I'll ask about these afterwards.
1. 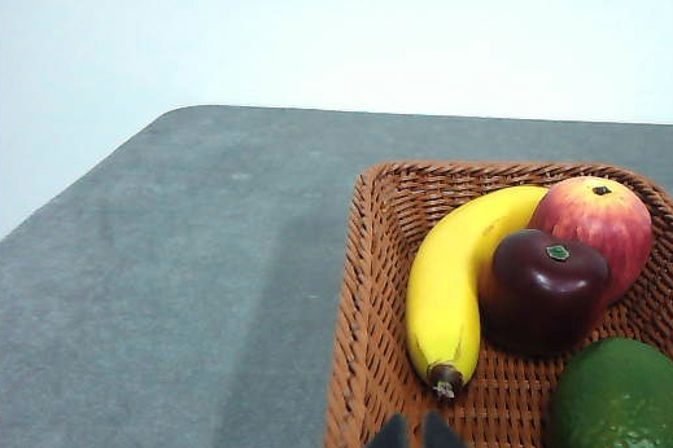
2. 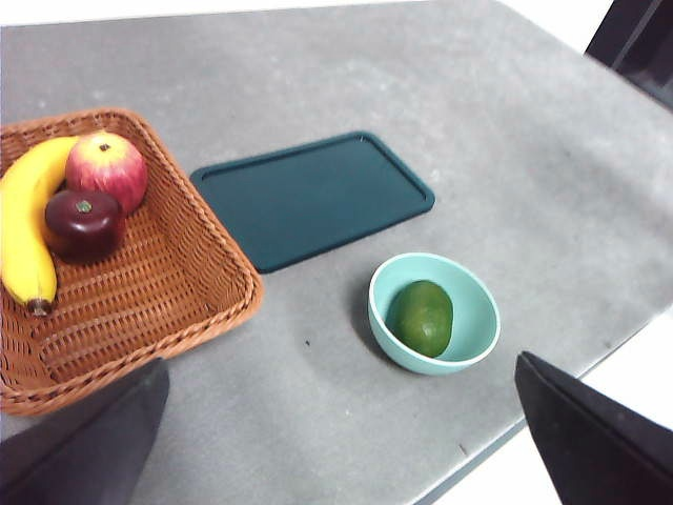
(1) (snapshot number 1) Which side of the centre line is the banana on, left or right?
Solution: Right.
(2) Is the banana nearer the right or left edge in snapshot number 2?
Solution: Left.
